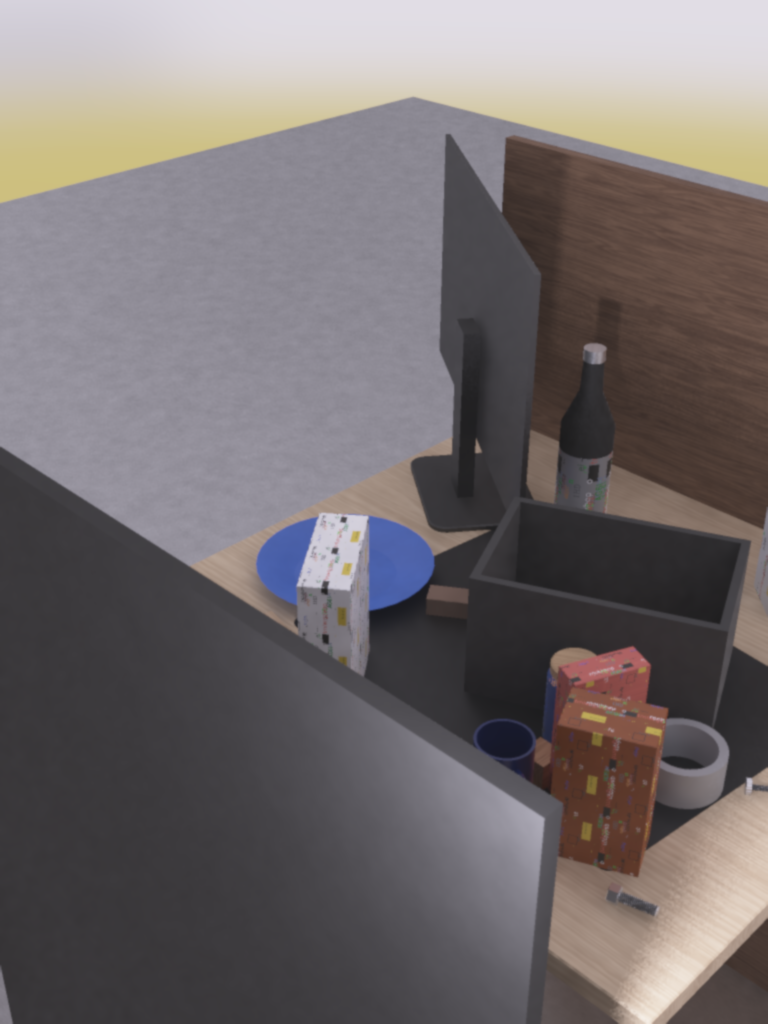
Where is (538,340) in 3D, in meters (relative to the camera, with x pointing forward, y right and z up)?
(2.163, 0.250, 0.277)

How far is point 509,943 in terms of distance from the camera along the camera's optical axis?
0.98 m

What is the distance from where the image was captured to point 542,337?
215.4cm

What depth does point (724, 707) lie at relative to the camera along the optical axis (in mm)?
1633

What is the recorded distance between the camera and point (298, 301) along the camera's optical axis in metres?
5.01

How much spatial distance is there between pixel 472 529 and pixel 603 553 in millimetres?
301

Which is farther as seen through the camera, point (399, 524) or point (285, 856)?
point (399, 524)

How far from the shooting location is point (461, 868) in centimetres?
98.8

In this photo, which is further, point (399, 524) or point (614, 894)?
point (399, 524)

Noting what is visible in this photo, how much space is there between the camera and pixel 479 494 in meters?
2.05

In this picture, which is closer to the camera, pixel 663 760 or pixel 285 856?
pixel 285 856

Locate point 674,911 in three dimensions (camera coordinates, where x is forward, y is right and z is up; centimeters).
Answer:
(135.9, 29.5, -40.6)

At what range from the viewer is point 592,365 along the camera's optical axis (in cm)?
180.6

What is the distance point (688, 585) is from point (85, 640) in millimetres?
777

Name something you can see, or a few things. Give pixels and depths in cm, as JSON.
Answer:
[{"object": "box", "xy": [607, 778], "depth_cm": 134.4}, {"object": "monitor", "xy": [484, 359], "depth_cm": 189.4}]

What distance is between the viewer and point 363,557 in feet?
5.21

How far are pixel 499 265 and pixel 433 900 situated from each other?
3.157 feet

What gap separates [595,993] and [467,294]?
105.5cm
